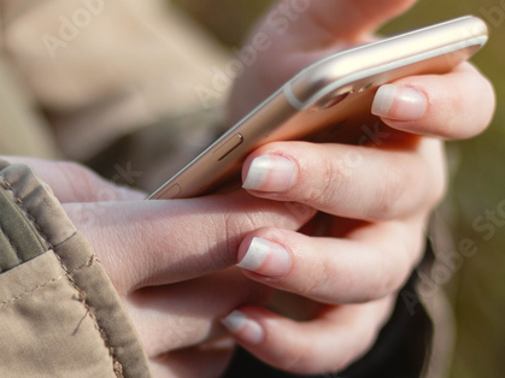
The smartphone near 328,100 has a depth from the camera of 0.24 m.
